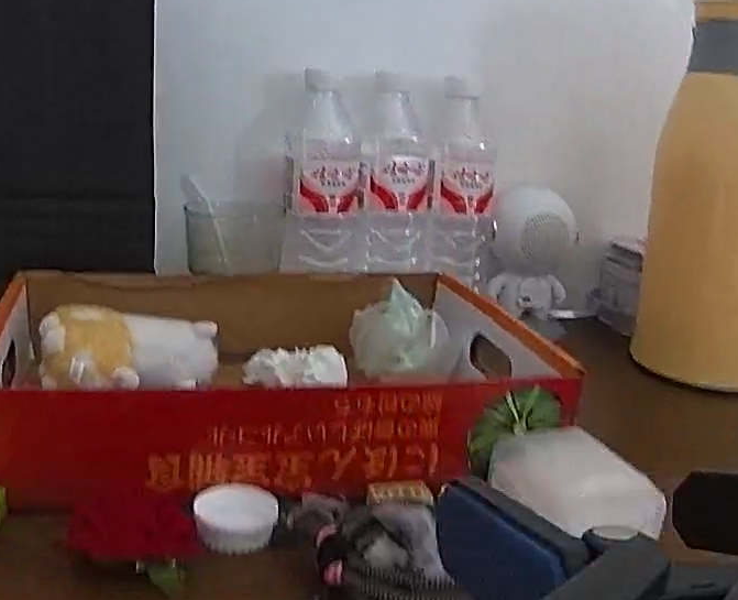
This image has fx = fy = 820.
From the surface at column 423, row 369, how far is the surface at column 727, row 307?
About 260 mm.
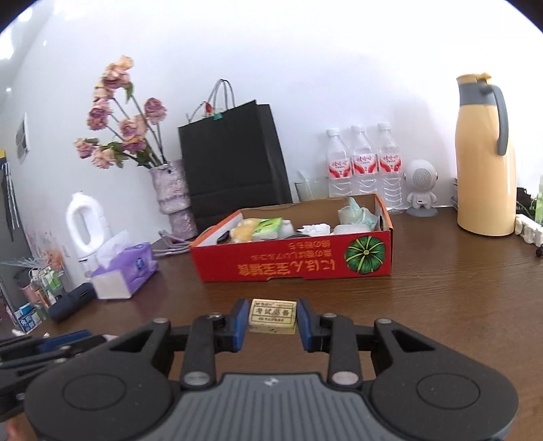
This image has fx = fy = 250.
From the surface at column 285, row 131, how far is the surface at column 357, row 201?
About 271 mm.
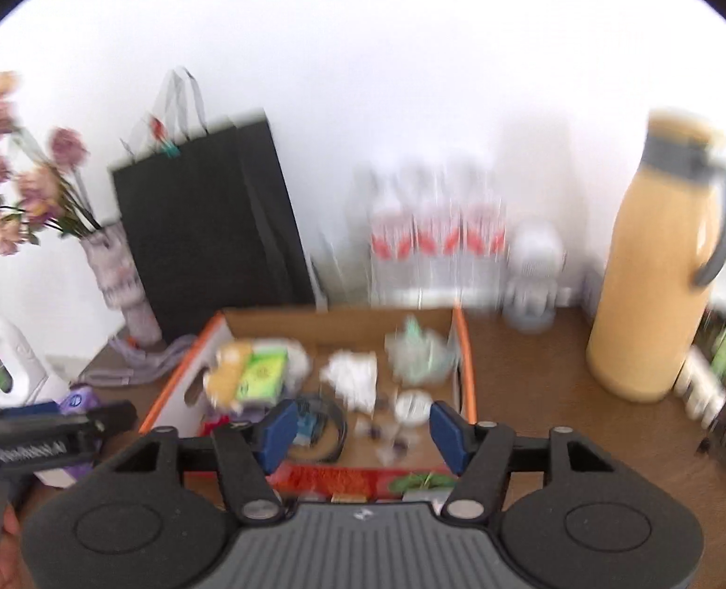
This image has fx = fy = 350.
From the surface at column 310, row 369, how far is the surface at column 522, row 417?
About 261 mm.
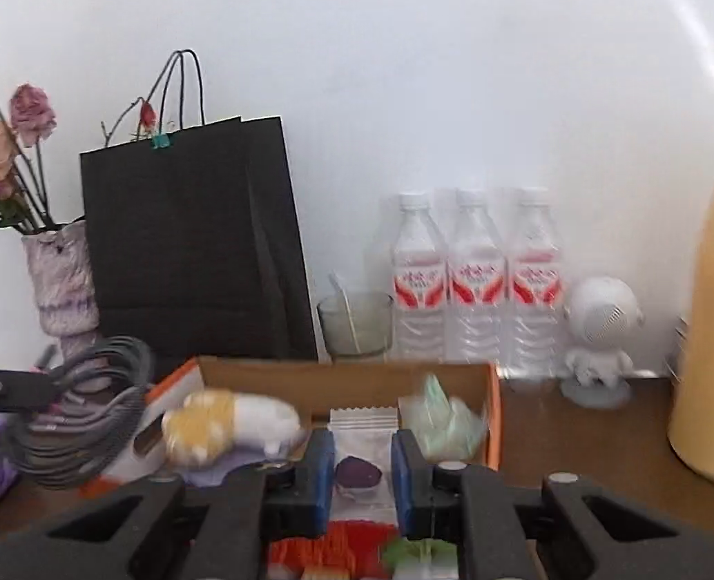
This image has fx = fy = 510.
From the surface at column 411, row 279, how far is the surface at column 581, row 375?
About 216 mm.
